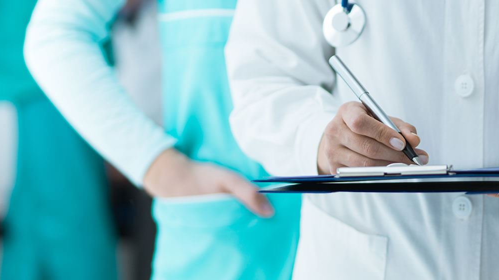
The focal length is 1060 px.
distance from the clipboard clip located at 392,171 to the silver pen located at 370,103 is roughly 119mm
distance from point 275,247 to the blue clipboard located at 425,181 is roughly 515mm
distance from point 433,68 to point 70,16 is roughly 573mm
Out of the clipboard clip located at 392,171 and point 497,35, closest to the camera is the clipboard clip located at 392,171.
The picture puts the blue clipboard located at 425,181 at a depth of 952mm.
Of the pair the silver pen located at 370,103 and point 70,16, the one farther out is point 70,16.
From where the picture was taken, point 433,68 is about 1136mm away.
